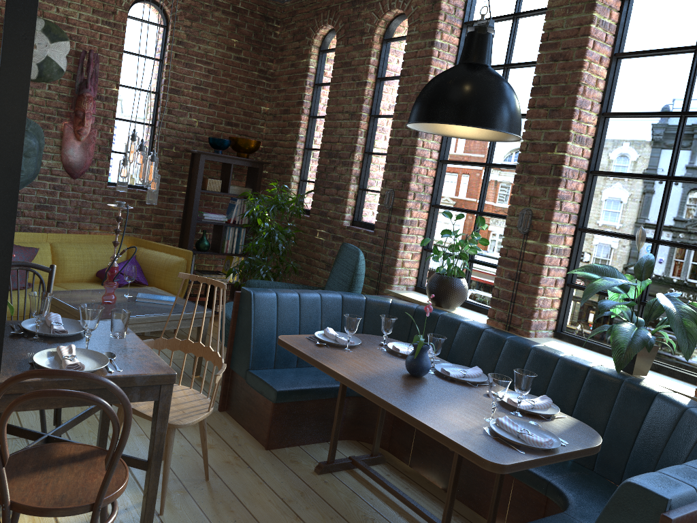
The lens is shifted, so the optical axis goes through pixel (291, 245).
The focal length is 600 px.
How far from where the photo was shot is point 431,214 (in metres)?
4.62

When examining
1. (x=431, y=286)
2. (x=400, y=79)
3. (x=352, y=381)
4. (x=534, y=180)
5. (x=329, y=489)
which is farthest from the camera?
(x=400, y=79)

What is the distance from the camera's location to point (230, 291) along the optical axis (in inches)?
251

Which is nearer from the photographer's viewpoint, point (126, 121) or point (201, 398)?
point (201, 398)

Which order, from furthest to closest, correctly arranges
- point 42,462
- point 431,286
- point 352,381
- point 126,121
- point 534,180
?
point 126,121, point 431,286, point 534,180, point 352,381, point 42,462

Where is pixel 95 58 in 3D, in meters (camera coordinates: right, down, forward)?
(-1.73, -1.65, 5.28)

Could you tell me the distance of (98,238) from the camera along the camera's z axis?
5535 mm

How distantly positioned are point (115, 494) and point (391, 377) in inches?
56.6

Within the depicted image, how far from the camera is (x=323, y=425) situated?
3594 mm

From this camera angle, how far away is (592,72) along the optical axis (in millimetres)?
3427

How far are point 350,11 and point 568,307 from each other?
3103mm

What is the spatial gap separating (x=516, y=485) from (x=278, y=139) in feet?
13.4

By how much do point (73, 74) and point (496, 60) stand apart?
11.6 ft

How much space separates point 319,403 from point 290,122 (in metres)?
3.23

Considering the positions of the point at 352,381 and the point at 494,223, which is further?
the point at 494,223

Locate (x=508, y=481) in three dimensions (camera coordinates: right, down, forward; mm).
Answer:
(1056, 1142, 2916)

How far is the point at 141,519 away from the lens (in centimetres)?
240

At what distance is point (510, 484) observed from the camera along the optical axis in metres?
2.90

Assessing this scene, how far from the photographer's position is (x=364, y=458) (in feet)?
11.1

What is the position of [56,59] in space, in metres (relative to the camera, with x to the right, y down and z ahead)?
(-1.99, -1.58, 5.07)

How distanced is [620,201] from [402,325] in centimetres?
149

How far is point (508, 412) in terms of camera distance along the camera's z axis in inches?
104

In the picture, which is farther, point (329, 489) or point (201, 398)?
point (329, 489)
